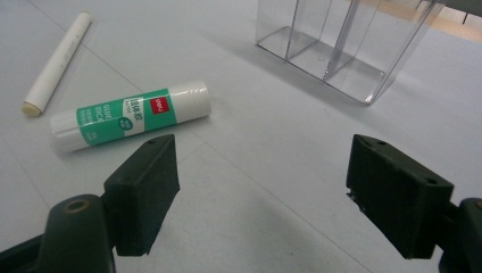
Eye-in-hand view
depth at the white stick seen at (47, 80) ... 7.5 inches.
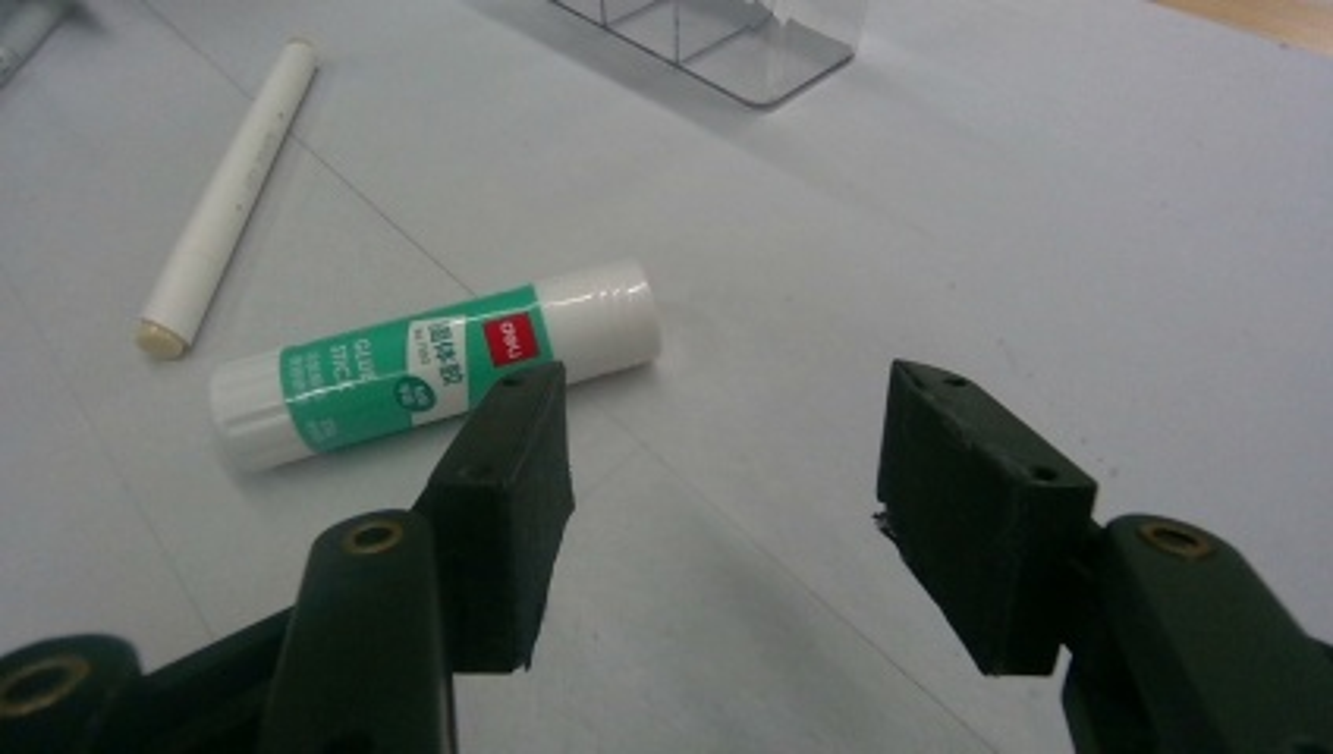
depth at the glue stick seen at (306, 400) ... 5.7 inches.
